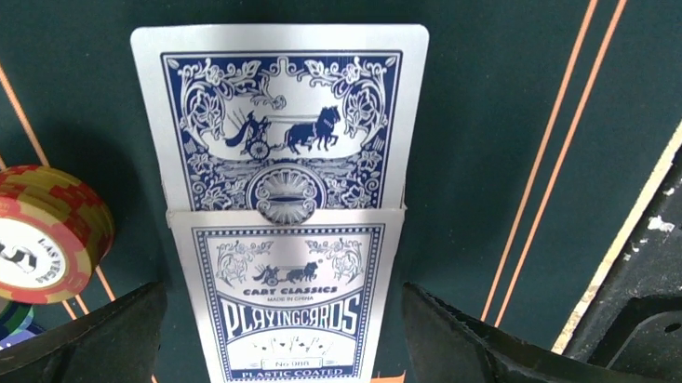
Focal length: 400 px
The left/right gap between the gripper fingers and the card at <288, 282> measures 0.003 m to the right.
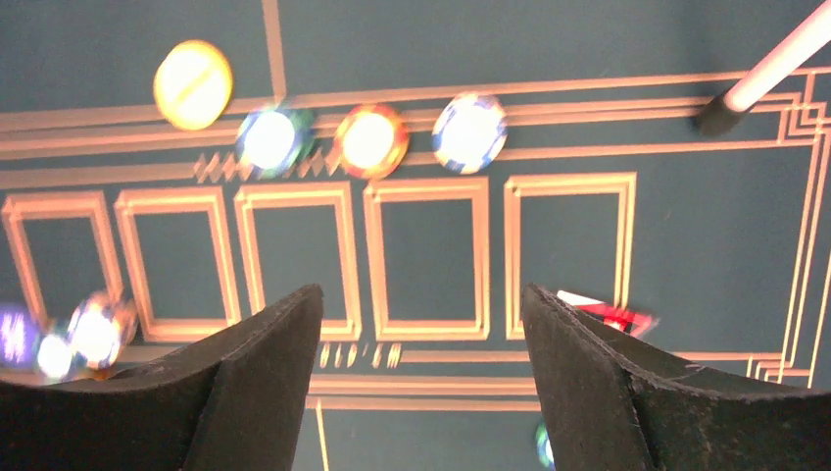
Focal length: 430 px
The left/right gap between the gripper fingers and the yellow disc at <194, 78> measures 0.146 m to the left.
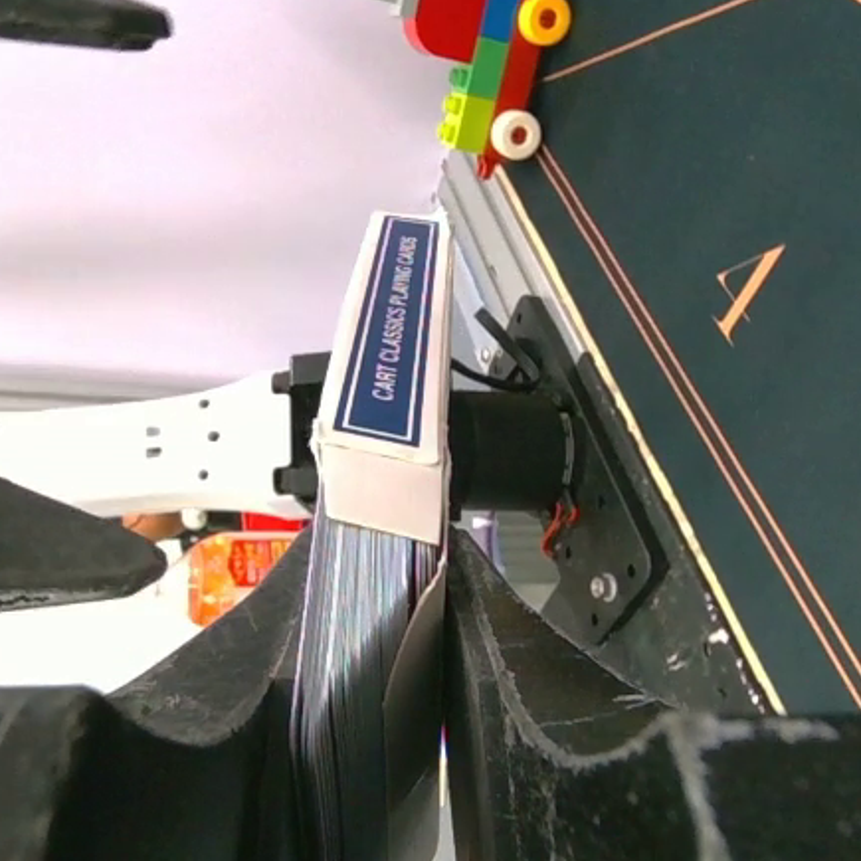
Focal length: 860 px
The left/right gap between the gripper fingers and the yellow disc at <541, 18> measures 0.085 m to the right.
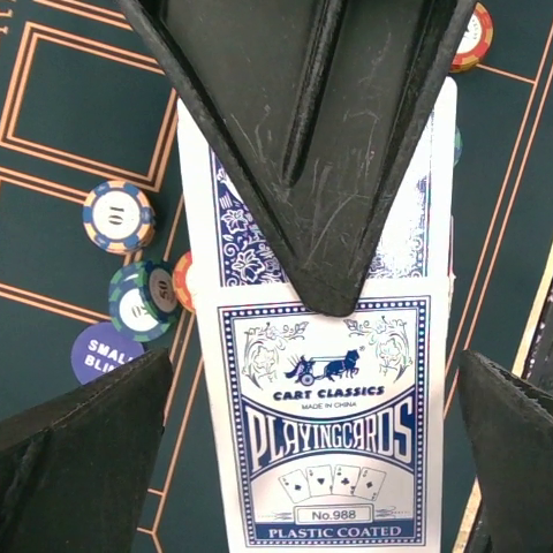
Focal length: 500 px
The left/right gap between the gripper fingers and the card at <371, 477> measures 0.016 m to the right.
